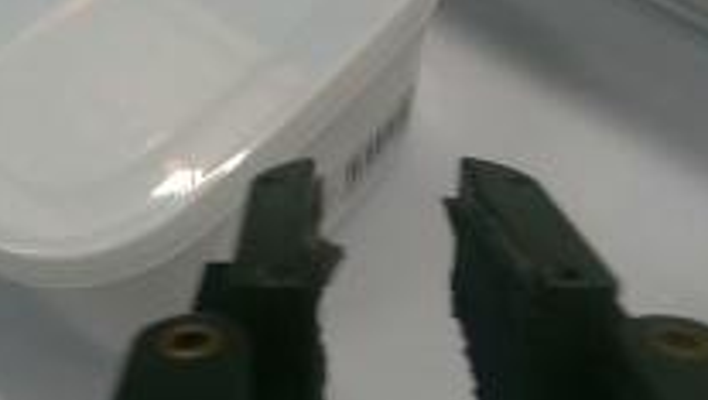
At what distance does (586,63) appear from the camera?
0.21 metres

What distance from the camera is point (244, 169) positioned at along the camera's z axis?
129mm

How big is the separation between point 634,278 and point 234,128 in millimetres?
105

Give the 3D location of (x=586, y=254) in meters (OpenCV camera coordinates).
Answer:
(0.026, 0.006, 0.083)

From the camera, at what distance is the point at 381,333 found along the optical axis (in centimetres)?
17.5

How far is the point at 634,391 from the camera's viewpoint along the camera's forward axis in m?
0.07

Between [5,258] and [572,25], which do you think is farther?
[572,25]

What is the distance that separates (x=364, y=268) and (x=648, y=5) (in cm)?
11.8

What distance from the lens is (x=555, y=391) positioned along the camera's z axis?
79 mm

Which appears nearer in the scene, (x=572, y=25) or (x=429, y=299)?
(x=429, y=299)

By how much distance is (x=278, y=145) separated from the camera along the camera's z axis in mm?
132

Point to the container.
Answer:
(97, 29)

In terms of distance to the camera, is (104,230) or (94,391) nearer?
(104,230)

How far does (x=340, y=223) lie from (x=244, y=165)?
0.209 ft

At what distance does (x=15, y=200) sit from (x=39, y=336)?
0.222 ft

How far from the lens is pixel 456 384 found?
0.553 ft

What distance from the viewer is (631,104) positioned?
0.20 meters

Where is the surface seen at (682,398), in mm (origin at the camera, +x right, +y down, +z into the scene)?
(28, 17, 65)
